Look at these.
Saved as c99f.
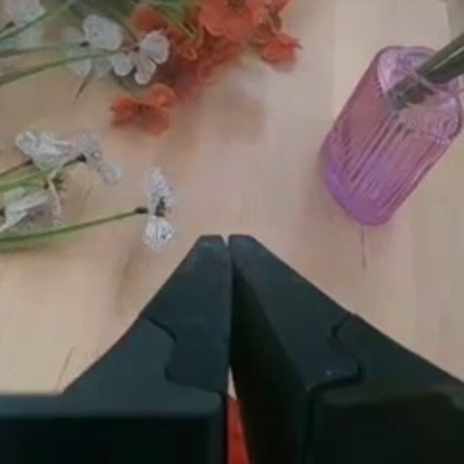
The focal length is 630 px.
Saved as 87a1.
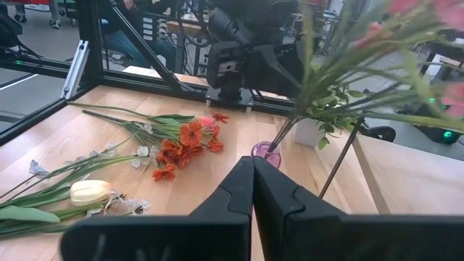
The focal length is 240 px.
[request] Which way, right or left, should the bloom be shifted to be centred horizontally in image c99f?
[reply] Right
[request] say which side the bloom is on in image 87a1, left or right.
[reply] Left
